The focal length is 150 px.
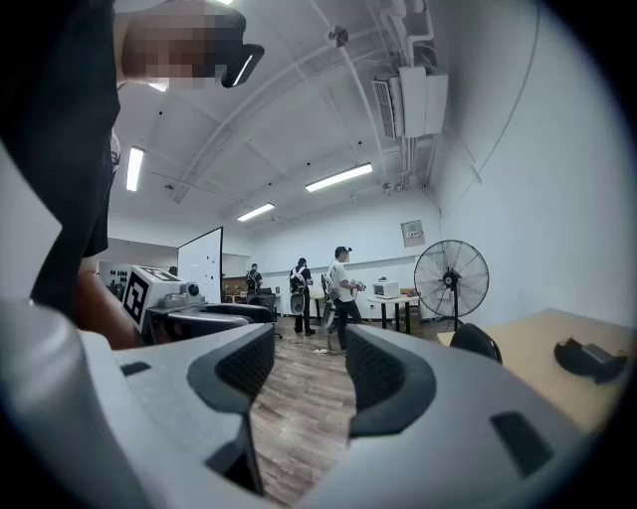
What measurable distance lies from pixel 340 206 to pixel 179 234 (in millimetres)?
4506

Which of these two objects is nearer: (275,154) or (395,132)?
(395,132)

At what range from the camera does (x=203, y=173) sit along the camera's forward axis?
2496 millimetres

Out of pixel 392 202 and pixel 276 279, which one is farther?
pixel 276 279

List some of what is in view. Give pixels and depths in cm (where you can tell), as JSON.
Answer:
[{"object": "pedestal fan", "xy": [451, 278]}, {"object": "wall sign", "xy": [412, 235], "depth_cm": 303.3}]

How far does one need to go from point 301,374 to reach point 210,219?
4659 mm

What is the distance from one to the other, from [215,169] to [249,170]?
0.703 m

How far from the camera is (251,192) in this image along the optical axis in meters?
3.561

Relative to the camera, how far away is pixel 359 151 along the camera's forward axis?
96.69 inches

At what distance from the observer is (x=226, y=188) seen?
325.4 cm

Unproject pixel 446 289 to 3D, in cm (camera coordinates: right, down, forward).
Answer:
(143.2, 36.6, 122.2)

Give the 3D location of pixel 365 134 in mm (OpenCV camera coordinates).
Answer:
(976, -2081, 2087)

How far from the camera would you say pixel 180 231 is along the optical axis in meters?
3.334

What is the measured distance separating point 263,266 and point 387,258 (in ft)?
13.111

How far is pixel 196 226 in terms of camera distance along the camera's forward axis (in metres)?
3.720

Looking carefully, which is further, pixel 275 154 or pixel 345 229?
pixel 345 229

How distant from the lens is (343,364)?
69.30 inches

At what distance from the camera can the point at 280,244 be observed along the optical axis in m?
4.883
